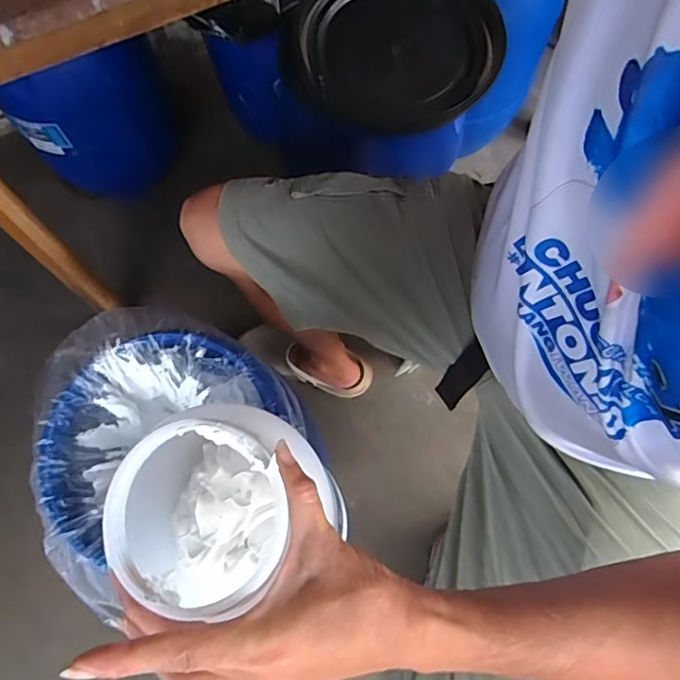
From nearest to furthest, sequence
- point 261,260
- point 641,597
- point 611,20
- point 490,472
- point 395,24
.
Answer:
point 611,20 → point 641,597 → point 490,472 → point 261,260 → point 395,24

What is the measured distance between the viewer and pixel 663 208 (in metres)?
0.259

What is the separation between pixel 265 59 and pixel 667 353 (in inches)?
36.87

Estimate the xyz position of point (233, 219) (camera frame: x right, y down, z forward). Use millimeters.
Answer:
(-121, -136, 604)

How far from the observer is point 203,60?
1.399m

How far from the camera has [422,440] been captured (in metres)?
1.062

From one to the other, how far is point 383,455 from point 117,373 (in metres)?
0.579

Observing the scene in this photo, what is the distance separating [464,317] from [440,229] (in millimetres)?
104

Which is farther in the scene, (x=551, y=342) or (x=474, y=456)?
(x=474, y=456)

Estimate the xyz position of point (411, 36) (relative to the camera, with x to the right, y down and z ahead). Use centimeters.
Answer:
(9.6, -41.1, 72.2)

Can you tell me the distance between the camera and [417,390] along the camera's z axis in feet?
3.586

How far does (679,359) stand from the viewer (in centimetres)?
27.5

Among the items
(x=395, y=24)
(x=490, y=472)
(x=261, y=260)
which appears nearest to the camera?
(x=490, y=472)

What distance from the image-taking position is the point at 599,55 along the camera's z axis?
0.898ft

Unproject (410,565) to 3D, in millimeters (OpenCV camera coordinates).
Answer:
(123, 396, 973)

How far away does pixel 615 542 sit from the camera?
467 millimetres

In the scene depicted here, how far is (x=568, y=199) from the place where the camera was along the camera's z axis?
32.7cm

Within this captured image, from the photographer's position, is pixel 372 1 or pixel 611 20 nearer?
pixel 611 20

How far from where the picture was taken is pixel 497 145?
1.282m

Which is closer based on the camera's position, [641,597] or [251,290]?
[641,597]

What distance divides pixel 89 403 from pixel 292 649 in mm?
430

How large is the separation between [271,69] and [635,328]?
0.905 metres

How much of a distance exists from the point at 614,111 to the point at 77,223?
1.198 meters
